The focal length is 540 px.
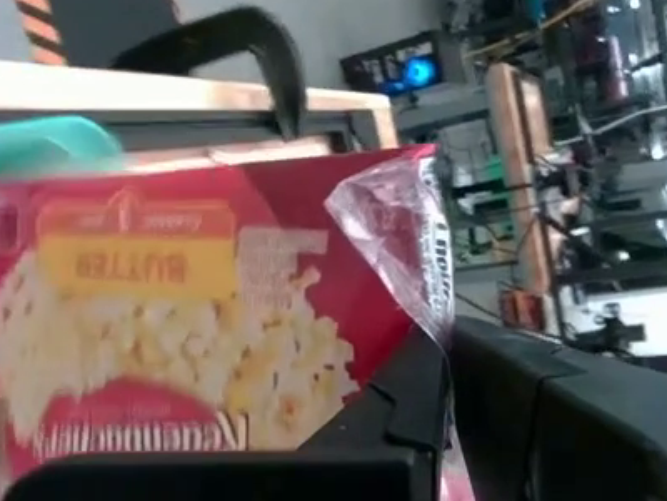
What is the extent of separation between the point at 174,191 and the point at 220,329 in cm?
3.6

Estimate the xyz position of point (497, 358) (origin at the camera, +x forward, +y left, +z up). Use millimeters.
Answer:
(77, -24, -16)

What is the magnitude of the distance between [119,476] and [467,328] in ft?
0.214

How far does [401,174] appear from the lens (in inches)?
4.34

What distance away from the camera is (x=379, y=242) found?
0.359 ft

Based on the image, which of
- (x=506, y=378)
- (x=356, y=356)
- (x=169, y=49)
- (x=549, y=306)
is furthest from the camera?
(x=549, y=306)

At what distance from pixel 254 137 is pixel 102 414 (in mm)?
287

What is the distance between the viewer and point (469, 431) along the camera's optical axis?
0.251ft

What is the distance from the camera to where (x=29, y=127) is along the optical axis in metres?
0.196

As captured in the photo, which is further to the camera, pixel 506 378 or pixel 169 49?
pixel 169 49

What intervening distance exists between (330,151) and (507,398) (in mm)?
435

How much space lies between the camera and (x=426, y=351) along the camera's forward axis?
8.5 centimetres

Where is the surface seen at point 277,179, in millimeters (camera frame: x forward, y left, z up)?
(127, 12, 16)

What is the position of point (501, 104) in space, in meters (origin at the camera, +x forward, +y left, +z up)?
(1.579, -0.506, 0.440)

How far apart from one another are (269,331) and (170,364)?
2.8cm

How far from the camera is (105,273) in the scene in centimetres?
14.2

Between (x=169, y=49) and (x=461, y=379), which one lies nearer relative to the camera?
(x=461, y=379)

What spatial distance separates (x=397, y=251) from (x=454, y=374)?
29 mm

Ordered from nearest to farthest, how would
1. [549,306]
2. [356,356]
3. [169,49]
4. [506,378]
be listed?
1. [506,378]
2. [356,356]
3. [169,49]
4. [549,306]

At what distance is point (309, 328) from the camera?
4.79 inches

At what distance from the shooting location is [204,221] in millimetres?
133

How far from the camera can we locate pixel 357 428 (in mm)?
63
